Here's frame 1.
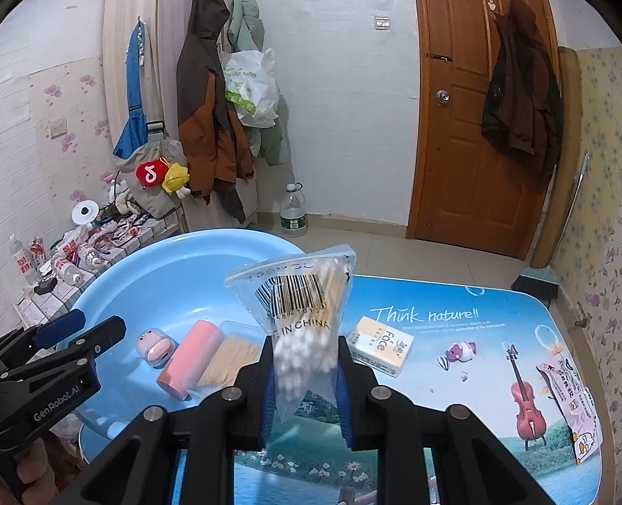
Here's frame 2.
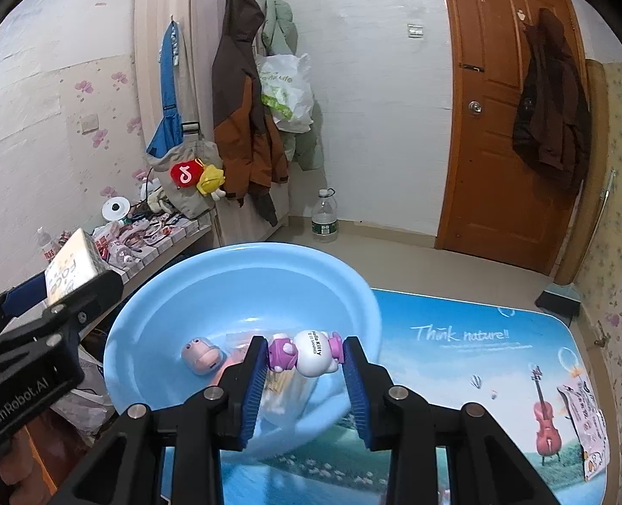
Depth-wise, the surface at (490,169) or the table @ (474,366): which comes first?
The table @ (474,366) is nearer the lens.

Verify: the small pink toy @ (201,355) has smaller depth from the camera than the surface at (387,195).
Yes

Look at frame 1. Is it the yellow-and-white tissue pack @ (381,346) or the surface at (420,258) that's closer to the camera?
The yellow-and-white tissue pack @ (381,346) is nearer.

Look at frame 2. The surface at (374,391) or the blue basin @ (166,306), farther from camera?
The blue basin @ (166,306), I'd say.

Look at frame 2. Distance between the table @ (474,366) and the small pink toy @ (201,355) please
About 32.2 cm, straight-line.

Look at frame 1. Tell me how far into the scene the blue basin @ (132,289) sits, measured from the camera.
About 25.7 cm from the camera.

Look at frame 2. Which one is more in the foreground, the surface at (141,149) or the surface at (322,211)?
The surface at (141,149) sits closer.

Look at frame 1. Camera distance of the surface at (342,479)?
About 14.6 cm.

